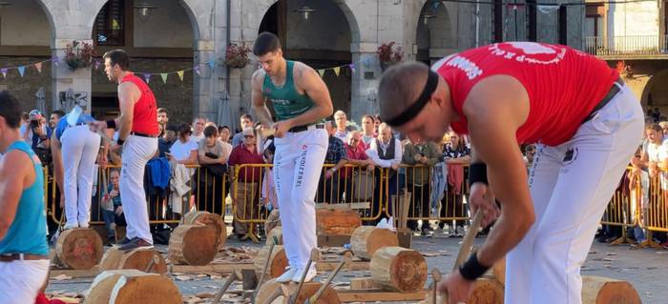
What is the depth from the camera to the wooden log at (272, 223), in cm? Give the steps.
Edges: (278, 210), (265, 234)
Real span across the line of sight ≈ 33.0 cm
Span in pixels = √((278 - 265)² + (234 - 210)²) = 27 px
Focal length ≈ 1340 px
Distance = focal length · real span / span in pixels = 1340 · 33.0 / 27 = 1637.8 cm
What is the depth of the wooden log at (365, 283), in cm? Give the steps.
Edges: (349, 287), (380, 287)
Real span across the line of sight ≈ 26.9 cm
Span in pixels = 380 - 349 = 31 px
Distance = focal length · real span / span in pixels = 1340 · 26.9 / 31 = 1162.8 cm
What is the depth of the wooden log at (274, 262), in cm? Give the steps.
Edges: (253, 262), (287, 262)
Real span across the line of sight ≈ 30.4 cm
Span in pixels = 287 - 253 = 34 px
Distance = focal length · real span / span in pixels = 1340 · 30.4 / 34 = 1198.1 cm
